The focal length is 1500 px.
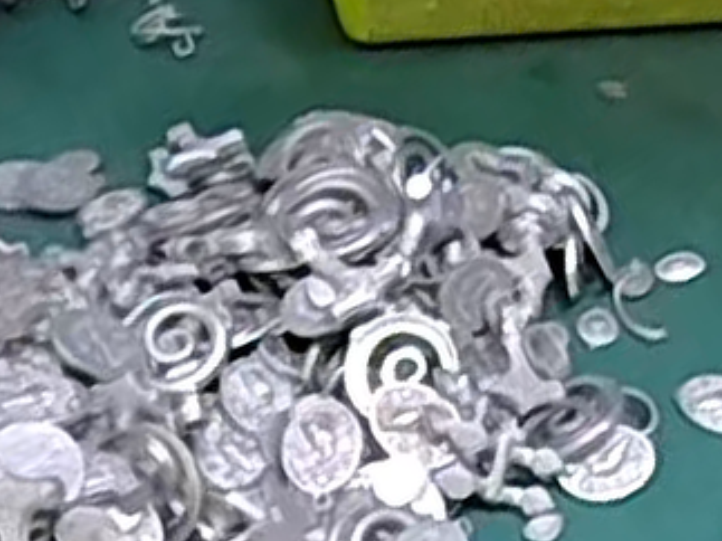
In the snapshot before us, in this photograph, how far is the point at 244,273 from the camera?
1.761 feet

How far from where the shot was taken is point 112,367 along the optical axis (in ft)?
1.62

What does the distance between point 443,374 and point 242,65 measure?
24.8 centimetres

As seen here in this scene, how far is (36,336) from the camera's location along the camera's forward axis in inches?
19.62

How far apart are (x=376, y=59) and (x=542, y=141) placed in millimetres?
101

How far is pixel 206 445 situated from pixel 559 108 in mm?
246

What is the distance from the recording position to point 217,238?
53.1 cm

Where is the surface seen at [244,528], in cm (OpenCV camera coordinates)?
(-3.5, 7.8, 46.4)

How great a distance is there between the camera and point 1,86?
26.41 inches

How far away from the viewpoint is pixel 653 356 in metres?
0.54

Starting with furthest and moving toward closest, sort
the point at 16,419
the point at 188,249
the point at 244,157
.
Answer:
the point at 244,157, the point at 188,249, the point at 16,419

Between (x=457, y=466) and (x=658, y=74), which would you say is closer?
(x=457, y=466)

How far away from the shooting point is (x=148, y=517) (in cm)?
46.2

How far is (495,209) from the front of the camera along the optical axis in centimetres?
54.4

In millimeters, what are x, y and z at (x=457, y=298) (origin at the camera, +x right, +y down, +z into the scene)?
(34, 10, 531)

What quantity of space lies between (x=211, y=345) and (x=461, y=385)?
3.41 inches

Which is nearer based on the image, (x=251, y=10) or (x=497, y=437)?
(x=497, y=437)

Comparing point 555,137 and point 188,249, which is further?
point 555,137

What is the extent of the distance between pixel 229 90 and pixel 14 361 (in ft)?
0.71

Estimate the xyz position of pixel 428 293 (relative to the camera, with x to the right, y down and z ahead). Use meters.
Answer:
(0.024, 0.008, 0.533)

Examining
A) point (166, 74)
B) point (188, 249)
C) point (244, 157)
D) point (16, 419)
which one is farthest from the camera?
point (166, 74)

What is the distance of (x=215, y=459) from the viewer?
0.48m

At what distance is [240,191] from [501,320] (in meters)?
0.12
